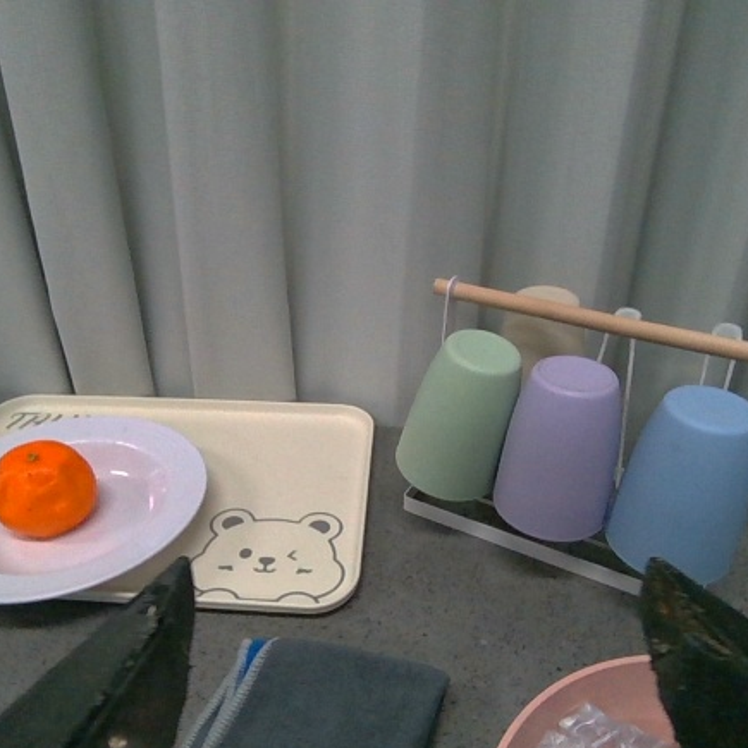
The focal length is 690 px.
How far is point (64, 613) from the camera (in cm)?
47.5
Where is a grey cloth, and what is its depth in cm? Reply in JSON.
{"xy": [315, 731], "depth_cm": 37.3}
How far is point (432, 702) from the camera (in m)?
0.385
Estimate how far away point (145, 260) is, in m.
0.643
